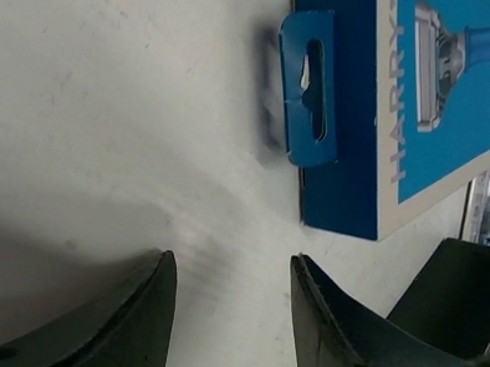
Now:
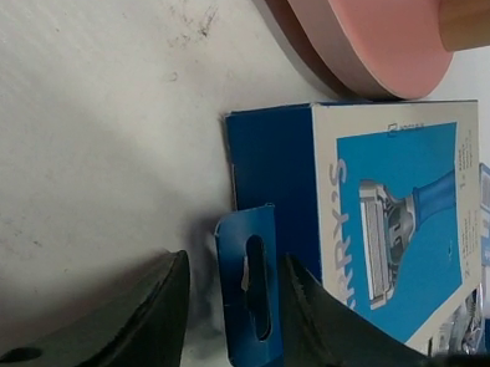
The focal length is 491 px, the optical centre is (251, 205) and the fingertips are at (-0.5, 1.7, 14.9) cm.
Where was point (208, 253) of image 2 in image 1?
[269, 62]
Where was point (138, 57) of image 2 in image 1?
out of view
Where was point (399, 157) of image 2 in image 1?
out of view
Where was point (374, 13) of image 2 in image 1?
out of view
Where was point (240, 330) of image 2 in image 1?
[298, 126]
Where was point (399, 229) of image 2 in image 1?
[449, 63]
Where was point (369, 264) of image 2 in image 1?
[419, 86]
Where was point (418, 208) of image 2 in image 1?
[468, 49]
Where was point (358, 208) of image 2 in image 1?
[413, 26]
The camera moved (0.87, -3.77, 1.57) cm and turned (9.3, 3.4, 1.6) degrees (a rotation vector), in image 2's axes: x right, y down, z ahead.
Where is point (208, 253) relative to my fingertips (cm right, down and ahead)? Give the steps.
In image 1: (269, 62)
Lens distortion: small
Without the rotation = (269, 62) rotated by (-9.3, -3.4, -1.6) degrees = (237, 145)
Shift in y = 145 - 253 = -108 px
Pixels from centre = 145 - 205 = -60 px
Depth = (focal length * move down - pixels from centre * move ahead) / shift = (491 * (-3.77) - (-60) * 1.57) / (-108) = (-1851.07 - (-94.2)) / (-108) = -1756.87 / (-108) = 16.3 cm
Right of the camera = (x - centre x) * depth / focal length = (208 - 251) * 16.3 / 491 = -1.4 cm
Down from the camera = (y - centre y) * depth / focal length = (253 - 205) * 16.3 / 491 = 1.6 cm
Offset = (right, down, depth) - fingertips = (-1.4, 1.6, 16.3) - (-0.5, 1.7, 14.9) = (-0.9, -0.1, 1.4) cm
Would closing now pinch that exact spot? maybe
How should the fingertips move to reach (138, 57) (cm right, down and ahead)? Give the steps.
In image 1: out of view, so can't triangulate
Depth by eye: about 13.9 cm
Right of the camera = (x - centre x) * depth / focal length = (138 - 251) * 13.9 / 491 = -3.2 cm
Down from the camera = (y - centre y) * depth / focal length = (57 - 205) * 13.9 / 491 = -4.2 cm
Offset = (right, down, depth) - fingertips = (-3.2, -4.2, 13.9) - (-0.5, 1.7, 14.9) = (-2.7, -5.9, -1.0) cm
Would closing now pinch that exact spot? no
